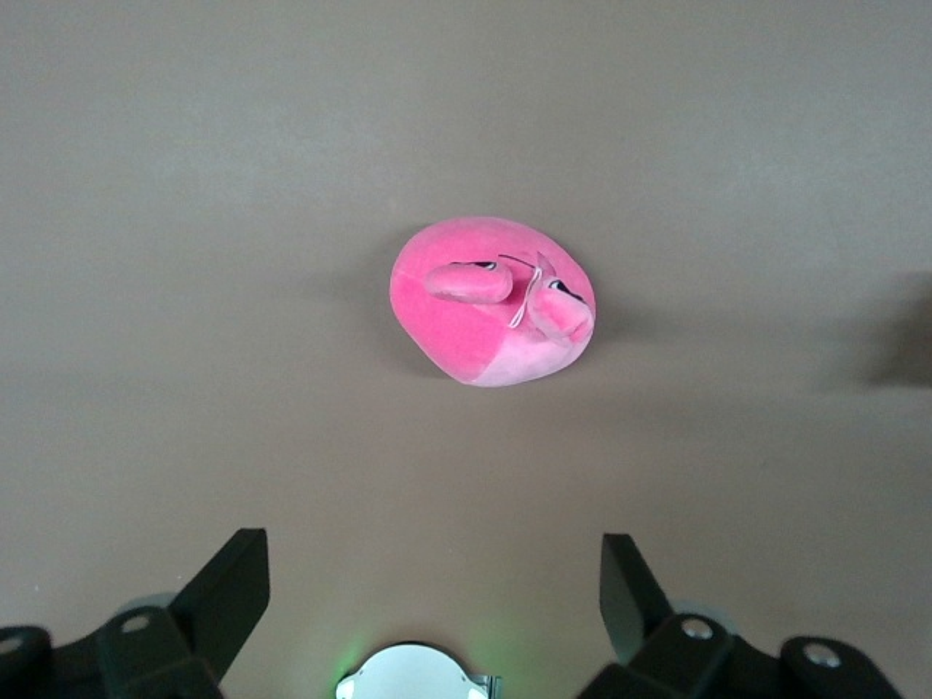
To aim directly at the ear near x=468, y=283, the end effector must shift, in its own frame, up.
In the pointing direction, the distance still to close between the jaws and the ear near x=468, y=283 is 9.3 in.
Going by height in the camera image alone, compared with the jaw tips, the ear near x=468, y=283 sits higher.
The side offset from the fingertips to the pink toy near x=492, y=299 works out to 1.0 in to the right.
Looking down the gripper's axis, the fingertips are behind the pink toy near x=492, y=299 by 9.4 in.
